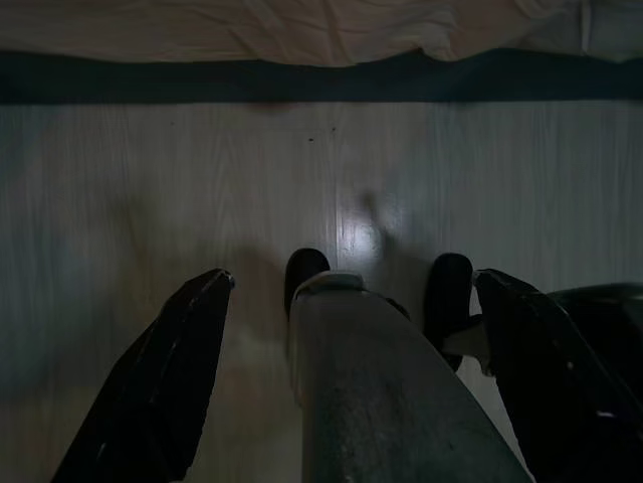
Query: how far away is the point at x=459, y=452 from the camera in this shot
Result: ~11.9 cm.
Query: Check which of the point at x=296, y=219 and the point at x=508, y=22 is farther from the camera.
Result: The point at x=296, y=219.
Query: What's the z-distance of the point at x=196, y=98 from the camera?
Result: ~57.4 cm.
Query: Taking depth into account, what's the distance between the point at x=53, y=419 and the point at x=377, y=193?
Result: ~56.9 cm.
